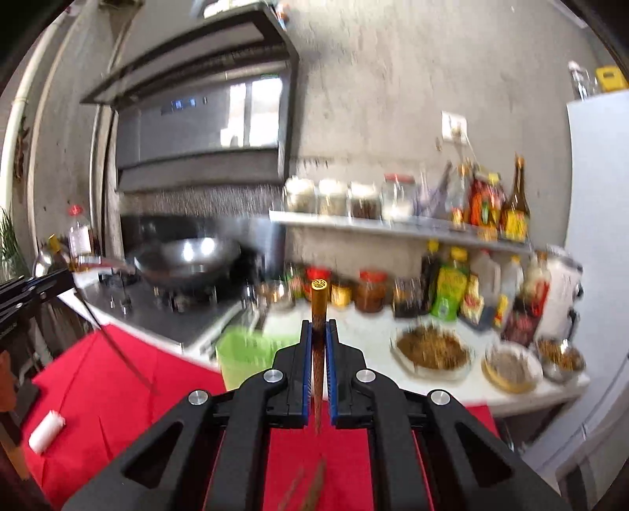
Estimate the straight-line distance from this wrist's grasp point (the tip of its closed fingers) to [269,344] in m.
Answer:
0.290

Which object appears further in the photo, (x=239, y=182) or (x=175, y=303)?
(x=239, y=182)

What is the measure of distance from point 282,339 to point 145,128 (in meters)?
1.032

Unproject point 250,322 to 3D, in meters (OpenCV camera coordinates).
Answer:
(-0.191, 0.152, 0.658)

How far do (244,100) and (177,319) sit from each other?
714mm

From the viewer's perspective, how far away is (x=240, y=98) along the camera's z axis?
622 millimetres

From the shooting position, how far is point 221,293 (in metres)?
0.790

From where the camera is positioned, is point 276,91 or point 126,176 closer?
point 276,91

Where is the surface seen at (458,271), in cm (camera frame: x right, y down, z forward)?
(43.7, 0.8, 66.3)

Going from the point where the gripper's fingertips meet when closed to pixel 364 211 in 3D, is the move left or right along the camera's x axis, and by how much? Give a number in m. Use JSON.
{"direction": "right", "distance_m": 0.127}

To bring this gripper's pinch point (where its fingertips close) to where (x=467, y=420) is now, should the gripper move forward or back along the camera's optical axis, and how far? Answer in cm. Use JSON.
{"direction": "back", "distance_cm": 8.6}

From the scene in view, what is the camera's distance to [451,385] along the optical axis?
441mm

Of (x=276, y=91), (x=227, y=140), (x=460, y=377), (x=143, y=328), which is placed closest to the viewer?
(x=460, y=377)

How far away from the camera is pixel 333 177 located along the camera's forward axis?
72.2 cm

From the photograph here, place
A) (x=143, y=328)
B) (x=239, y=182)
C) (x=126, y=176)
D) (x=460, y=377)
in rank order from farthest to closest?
(x=126, y=176)
(x=239, y=182)
(x=143, y=328)
(x=460, y=377)

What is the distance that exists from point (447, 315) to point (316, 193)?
1.853 ft

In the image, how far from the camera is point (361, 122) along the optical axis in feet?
2.120

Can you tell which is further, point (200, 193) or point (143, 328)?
point (200, 193)

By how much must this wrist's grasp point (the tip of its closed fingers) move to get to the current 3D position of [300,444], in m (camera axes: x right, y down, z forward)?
(-0.029, 0.245, 0.187)

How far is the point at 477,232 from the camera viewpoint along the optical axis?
0.576 m

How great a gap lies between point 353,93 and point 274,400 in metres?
0.823

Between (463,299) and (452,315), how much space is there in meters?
0.066

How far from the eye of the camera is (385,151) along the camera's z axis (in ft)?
2.175

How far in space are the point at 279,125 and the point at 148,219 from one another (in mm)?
748

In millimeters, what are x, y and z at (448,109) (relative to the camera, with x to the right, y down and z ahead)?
(420, -513, 566)

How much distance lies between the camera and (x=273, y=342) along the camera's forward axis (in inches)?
15.44

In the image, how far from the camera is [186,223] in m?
0.875
